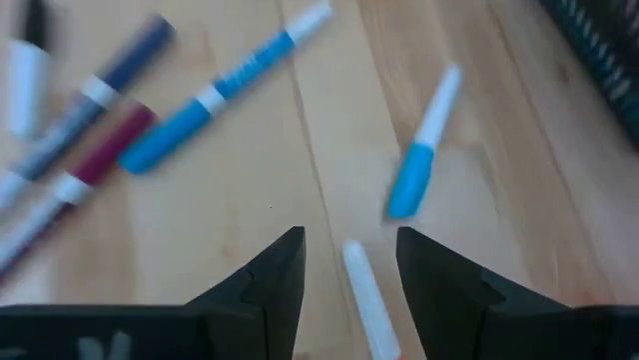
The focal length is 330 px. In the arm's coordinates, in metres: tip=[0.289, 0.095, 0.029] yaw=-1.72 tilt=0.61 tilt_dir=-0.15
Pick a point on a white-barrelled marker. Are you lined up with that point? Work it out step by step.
White-barrelled marker: at (368, 294)
Spot straight below the gripper: (342, 244)
Error right in the picture ≈ 0.011 m
Error up in the picture ≈ -0.023 m
Picture right, in the arm's axes = (cos(yaw), sin(yaw)) = (cos(-1.72), sin(-1.72)) = (-0.149, -0.989)
Picture up, in the arm's axes = (-sin(yaw), cos(yaw)) = (0.989, -0.149)
Move = error right × picture right + error up × picture up = 0.011 × (-0.149, -0.989) + (-0.023) × (0.989, -0.149) = (-0.024, -0.007) m
Target = tip + move = (0.289, 0.095) + (-0.024, -0.007) = (0.265, 0.088) m
Distance to move = √((-0.024)² + (-0.007)²) = 0.025 m
Lined up (within 0.02 m)? 0.025 ≥ 0.02, so no
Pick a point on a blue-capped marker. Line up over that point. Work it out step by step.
Blue-capped marker: at (418, 161)
Spot straight below the gripper: (342, 244)
Error right in the picture ≈ 0.036 m
Error up in the picture ≈ 0.037 m
Picture right, in the arm's axes = (cos(yaw), sin(yaw)) = (cos(-1.72), sin(-1.72)) = (-0.149, -0.989)
Picture up, in the arm's axes = (-sin(yaw), cos(yaw)) = (0.989, -0.149)
Move = error right × picture right + error up × picture up = 0.036 × (-0.149, -0.989) + 0.037 × (0.989, -0.149) = (0.031, -0.041) m
Target = tip + move = (0.289, 0.095) + (0.031, -0.041) = (0.320, 0.054) m
Distance to move = √(0.031² + (-0.041)²) = 0.051 m
Lined up before the move (within 0.02 m)? 0.051 ≥ 0.02, so no
